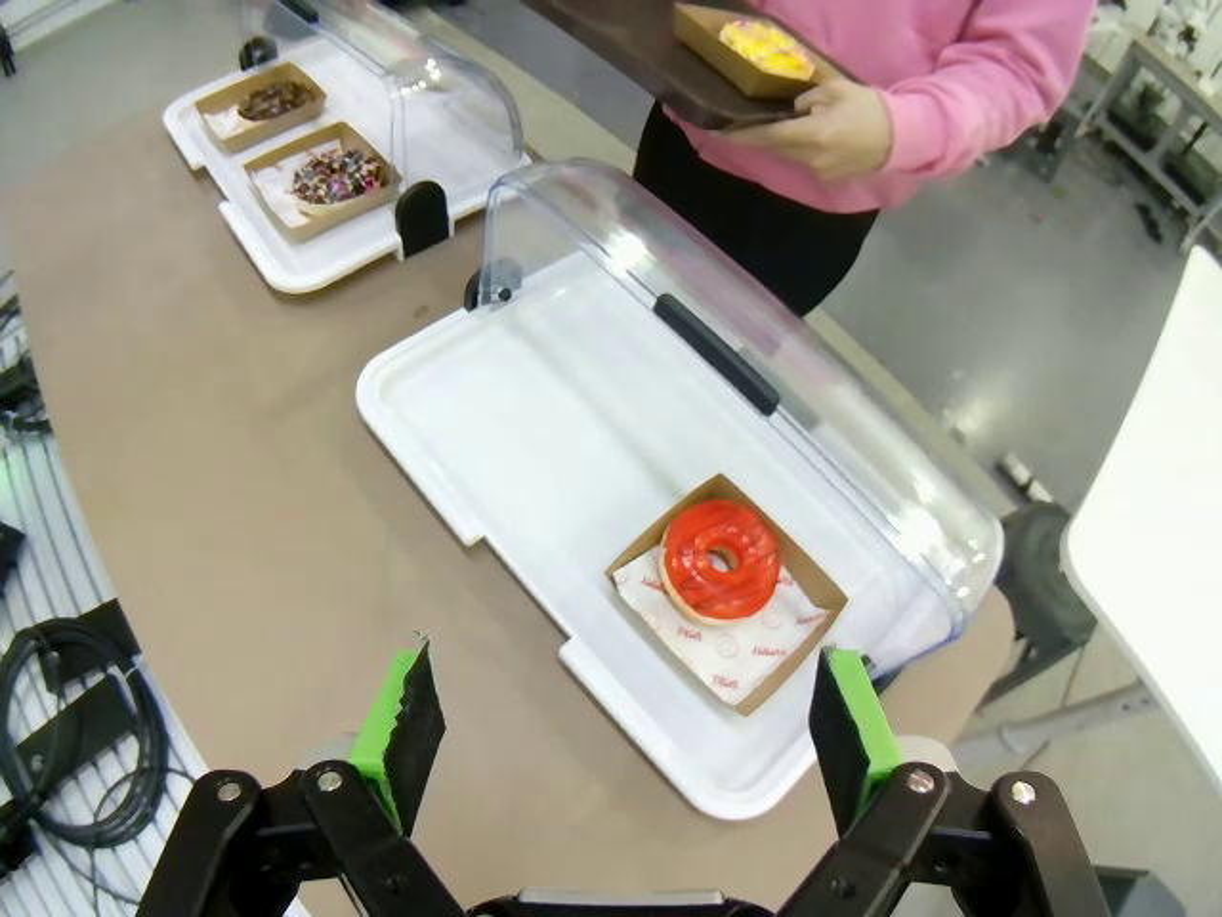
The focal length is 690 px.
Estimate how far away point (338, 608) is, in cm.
46.9
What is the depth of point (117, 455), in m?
0.488
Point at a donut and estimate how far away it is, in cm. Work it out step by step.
Location: (715, 530)
Opposite edges: (720, 499), (720, 623)
Size in pixels = 623 - 499 = 124 px
Physical size ≈ 9.4 cm
Depth = focal length × physical size / size in pixels = 690 × 9.4 / 124 = 52.3 cm
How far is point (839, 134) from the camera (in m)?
0.454
